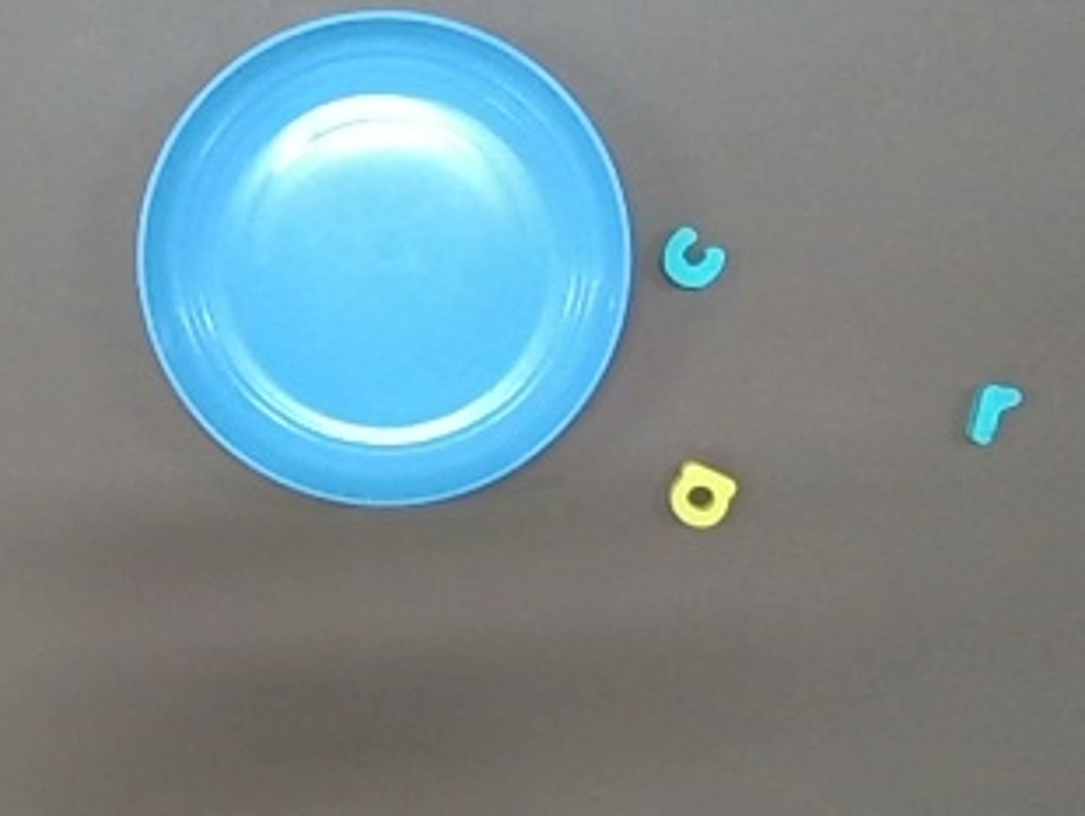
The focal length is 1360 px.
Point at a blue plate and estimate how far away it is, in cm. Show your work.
Pixel: (379, 253)
Edges: (138, 259), (635, 259)
Span in the image = 635 − 138 = 497 px
Actual span ≈ 20.1 cm
Depth = focal length × actual span ÷ span in the image = 1360 × 20.1 ÷ 497 = 55.0 cm
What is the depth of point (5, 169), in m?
0.567
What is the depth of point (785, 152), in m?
0.555
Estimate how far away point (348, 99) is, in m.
0.553
